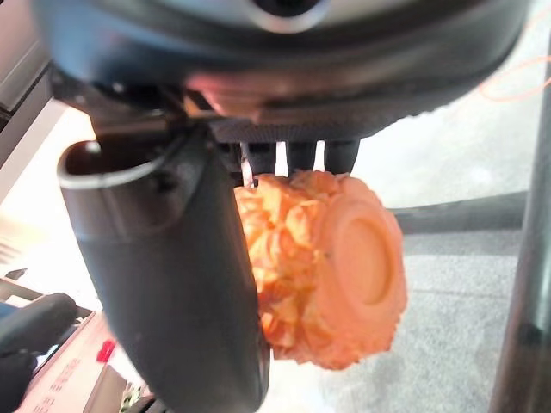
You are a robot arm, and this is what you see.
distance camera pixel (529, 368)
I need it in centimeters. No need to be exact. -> Approximately 12 centimeters.
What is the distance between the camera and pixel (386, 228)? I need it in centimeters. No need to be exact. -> Approximately 10 centimeters.
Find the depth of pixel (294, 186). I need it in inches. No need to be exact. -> Approximately 4 inches.
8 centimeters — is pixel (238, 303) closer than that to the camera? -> Yes.
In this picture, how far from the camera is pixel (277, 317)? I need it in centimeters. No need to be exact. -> Approximately 9 centimeters.
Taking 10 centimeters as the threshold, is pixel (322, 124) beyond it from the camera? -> No.
